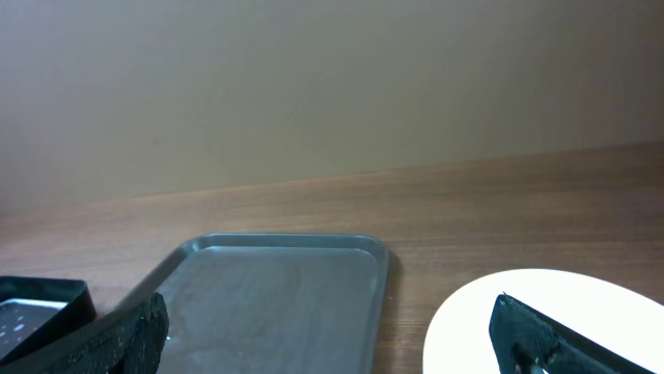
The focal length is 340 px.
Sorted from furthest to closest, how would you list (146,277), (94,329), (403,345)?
(146,277)
(403,345)
(94,329)

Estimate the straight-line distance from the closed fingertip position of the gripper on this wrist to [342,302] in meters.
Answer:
0.262

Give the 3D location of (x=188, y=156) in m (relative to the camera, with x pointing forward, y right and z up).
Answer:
(0.658, -0.275, 0.058)

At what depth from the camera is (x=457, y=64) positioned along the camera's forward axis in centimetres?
52.6

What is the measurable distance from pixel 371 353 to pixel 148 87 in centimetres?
57.9

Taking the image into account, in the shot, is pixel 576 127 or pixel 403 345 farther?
pixel 576 127

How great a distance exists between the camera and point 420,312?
1.037 feet

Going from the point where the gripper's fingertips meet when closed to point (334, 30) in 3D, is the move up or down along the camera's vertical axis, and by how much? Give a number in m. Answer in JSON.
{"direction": "up", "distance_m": 0.277}

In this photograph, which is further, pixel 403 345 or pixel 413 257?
pixel 413 257

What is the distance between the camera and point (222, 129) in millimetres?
624

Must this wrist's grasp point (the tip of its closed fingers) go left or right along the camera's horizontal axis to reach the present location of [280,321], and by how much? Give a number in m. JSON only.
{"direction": "left", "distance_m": 0.048}

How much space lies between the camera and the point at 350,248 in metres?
0.421

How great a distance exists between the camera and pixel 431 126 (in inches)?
22.63

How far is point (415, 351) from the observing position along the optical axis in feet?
0.919

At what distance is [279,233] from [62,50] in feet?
1.696

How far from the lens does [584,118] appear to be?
53.7 cm

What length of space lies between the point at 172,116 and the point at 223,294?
0.386m

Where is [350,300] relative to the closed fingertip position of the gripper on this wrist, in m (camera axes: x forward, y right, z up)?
(0.249, 0.022, -0.082)

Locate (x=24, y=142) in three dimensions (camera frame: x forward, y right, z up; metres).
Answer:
(0.691, -0.631, 0.089)

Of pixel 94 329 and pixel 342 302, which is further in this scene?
pixel 342 302

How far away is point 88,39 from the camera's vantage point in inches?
22.72

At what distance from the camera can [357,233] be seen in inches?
17.83

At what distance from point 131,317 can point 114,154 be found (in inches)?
28.35

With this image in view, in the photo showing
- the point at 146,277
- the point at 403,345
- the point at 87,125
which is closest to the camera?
the point at 403,345

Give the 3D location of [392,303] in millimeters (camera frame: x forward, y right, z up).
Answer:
(331, 63, -116)

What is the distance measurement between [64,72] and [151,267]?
1.392 ft

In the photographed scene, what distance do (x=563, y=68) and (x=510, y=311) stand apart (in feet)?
1.863
